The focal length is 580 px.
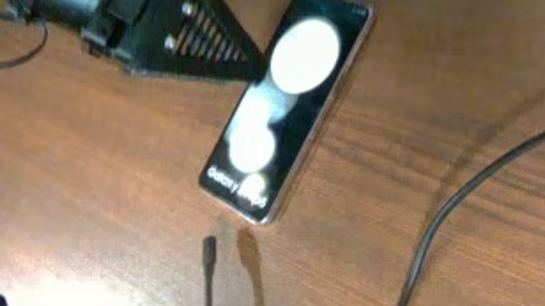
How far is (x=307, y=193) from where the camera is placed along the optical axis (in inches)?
14.68

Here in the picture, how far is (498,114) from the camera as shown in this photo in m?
0.320

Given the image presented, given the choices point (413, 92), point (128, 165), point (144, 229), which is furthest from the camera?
point (128, 165)

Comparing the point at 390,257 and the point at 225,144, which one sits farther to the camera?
the point at 225,144

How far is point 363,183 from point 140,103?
226mm

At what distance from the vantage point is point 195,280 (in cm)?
40.2

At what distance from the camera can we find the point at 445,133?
33.3 centimetres

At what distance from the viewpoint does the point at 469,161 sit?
320mm

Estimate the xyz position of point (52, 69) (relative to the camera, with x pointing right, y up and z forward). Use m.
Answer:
(-0.223, 0.085, 0.585)

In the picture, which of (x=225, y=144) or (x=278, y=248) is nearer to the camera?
(x=278, y=248)

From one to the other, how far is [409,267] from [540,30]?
0.507ft

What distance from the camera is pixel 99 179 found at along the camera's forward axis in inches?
19.28

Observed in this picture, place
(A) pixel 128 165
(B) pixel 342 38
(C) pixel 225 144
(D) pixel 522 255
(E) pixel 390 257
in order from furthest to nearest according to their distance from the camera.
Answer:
(A) pixel 128 165, (C) pixel 225 144, (B) pixel 342 38, (E) pixel 390 257, (D) pixel 522 255

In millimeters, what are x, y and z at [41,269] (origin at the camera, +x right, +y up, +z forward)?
(-194, -98, 495)

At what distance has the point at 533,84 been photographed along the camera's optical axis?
31.3 centimetres

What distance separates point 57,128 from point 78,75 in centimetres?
5.5

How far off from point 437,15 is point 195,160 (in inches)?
8.01

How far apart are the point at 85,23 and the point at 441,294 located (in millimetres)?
239

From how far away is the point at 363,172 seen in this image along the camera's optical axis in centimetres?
35.5

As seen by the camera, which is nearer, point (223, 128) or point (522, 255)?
point (522, 255)

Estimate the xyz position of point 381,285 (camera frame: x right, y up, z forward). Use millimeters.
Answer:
(62, -75, 327)

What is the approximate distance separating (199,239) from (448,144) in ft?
0.609

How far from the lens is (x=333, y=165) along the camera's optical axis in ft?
1.209
